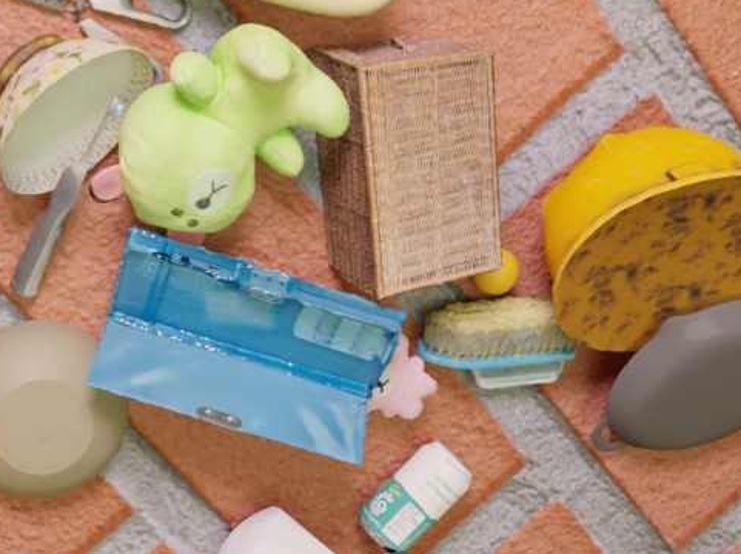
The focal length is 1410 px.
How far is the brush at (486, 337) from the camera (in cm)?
122.7
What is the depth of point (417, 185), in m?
1.072
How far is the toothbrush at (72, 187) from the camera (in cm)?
109.2
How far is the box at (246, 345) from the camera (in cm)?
110.7
